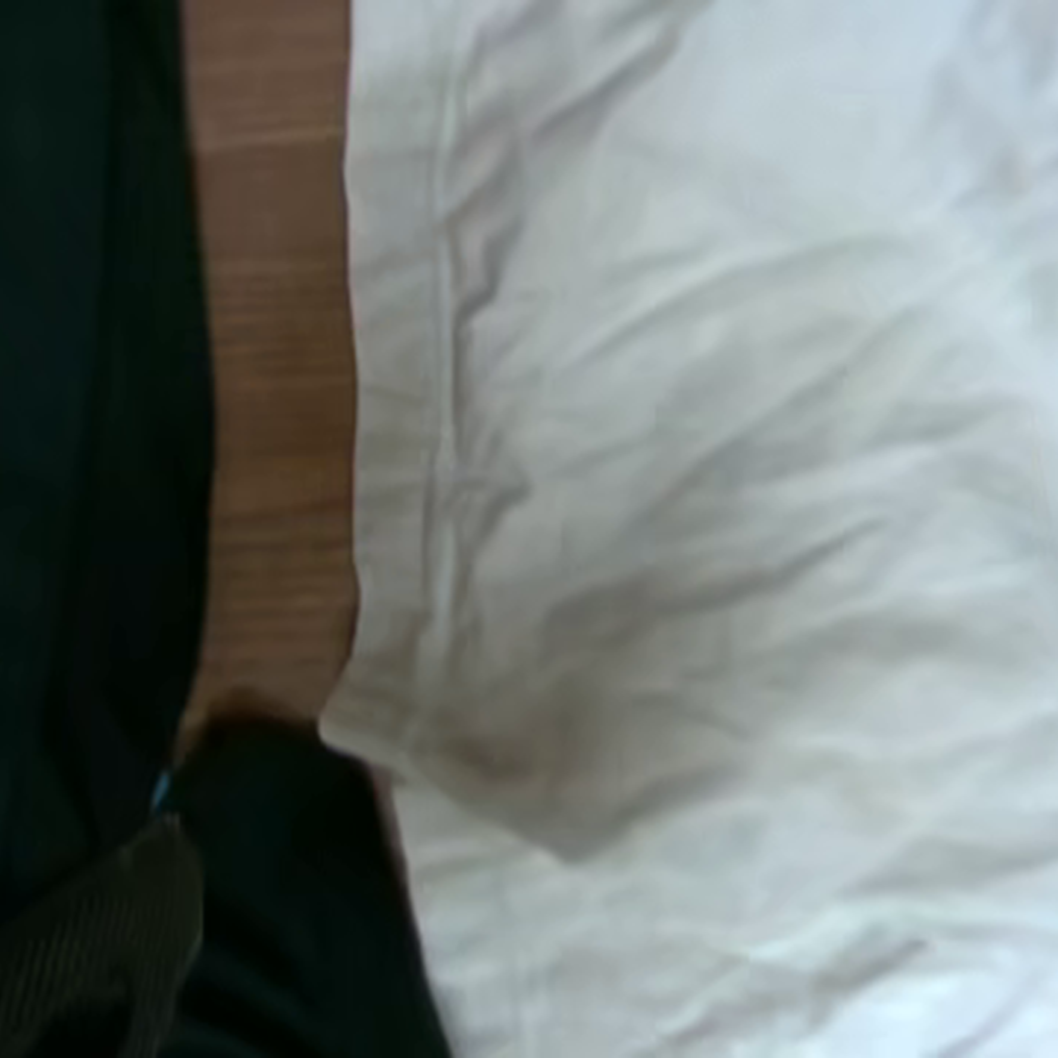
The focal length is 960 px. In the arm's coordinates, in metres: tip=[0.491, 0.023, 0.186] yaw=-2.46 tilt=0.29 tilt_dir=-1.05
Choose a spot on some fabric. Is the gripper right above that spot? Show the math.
Fabric: at (980, 442)
Spot straight below the gripper: (628, 533)
Offset right in the picture ≈ 0.104 m
Offset up in the picture ≈ 0.028 m
Picture right, in the arm's axes = (cos(yaw), sin(yaw)) = (cos(-2.46), sin(-2.46)) = (-0.777, -0.630)
Picture up, in the arm's axes = (-sin(yaw), cos(yaw)) = (0.630, -0.777)
Move = offset right × picture right + offset up × picture up = 0.104 × (-0.777, -0.630) + 0.028 × (0.630, -0.777) = (-0.063, -0.087) m
Goal = tip + move = (0.491, 0.023) + (-0.063, -0.087) = (0.428, -0.064) m
Length of the move = √((-0.063)² + (-0.087)²) = 0.107 m
Lined up (within 0.02 m)? 0.107 ≥ 0.02, so no
